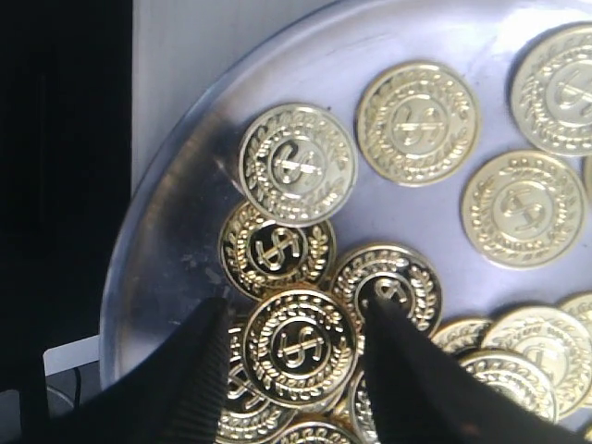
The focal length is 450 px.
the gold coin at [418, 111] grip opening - 1.4 inches
